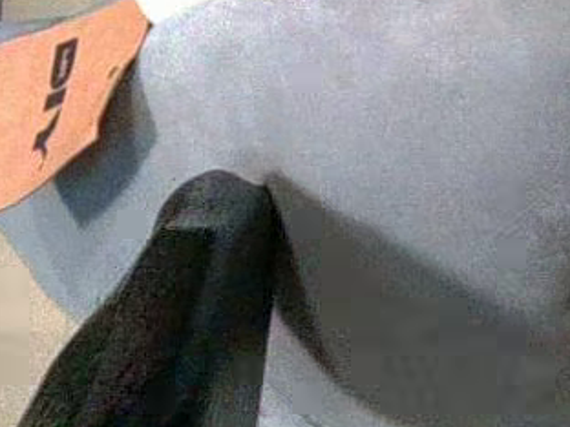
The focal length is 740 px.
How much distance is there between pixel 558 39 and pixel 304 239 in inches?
1.75

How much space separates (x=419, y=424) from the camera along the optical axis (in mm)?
107

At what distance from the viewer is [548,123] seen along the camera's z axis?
2.73 inches

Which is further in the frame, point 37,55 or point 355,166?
point 37,55

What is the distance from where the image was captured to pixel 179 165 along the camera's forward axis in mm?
123

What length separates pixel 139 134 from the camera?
5.28 inches

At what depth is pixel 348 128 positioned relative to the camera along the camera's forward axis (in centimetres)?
8.9

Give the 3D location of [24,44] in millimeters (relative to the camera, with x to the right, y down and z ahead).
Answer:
(-59, -39, 176)

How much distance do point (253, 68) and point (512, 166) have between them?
0.146 feet

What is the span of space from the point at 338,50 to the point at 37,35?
107 mm

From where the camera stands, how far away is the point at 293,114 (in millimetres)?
98

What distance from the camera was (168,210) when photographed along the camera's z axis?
0.09 meters

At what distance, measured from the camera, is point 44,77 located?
0.16 m

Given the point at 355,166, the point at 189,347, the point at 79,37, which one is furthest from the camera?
the point at 79,37

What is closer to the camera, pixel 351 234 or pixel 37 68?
pixel 351 234

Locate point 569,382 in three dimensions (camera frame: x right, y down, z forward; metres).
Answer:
(0.035, 0.021, 0.089)

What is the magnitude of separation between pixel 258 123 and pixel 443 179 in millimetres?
33

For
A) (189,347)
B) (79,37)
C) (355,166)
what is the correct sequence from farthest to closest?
(79,37) → (355,166) → (189,347)

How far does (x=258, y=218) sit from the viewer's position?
8.9 centimetres

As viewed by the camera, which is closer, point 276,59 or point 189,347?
point 189,347

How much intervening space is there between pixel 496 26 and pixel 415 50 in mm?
11

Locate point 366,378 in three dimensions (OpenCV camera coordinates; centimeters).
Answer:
(1.2, 2.3, 10.6)

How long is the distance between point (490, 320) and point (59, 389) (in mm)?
47
